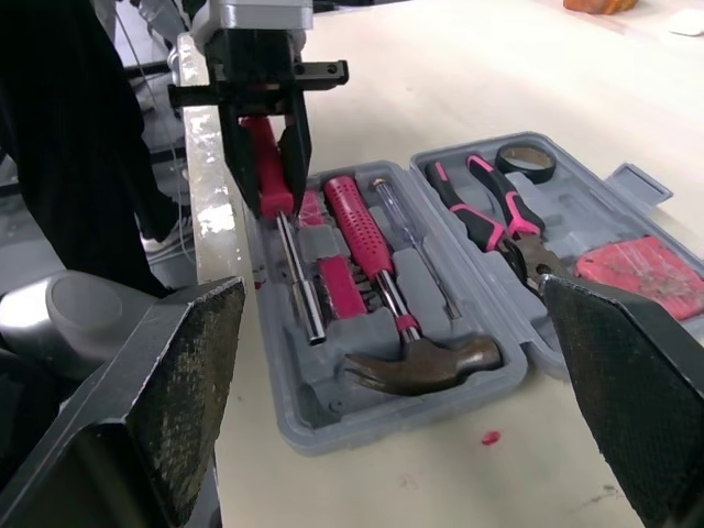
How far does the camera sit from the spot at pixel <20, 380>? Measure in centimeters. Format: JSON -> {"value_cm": 28.3}
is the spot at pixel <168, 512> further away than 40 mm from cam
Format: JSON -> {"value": true}
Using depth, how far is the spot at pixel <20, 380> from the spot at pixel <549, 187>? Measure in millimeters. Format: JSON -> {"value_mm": 387}
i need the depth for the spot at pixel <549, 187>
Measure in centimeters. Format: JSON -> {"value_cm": 30.7}
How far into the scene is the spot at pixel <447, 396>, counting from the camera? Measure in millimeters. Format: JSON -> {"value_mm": 198}
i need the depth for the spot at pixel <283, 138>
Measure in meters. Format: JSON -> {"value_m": 0.259}
